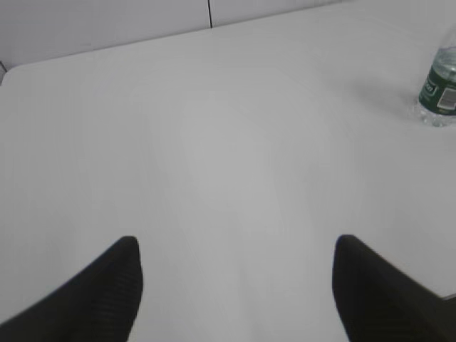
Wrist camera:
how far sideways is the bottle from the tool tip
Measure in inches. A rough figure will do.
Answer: right 10
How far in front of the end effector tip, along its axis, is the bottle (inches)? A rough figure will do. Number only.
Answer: 13
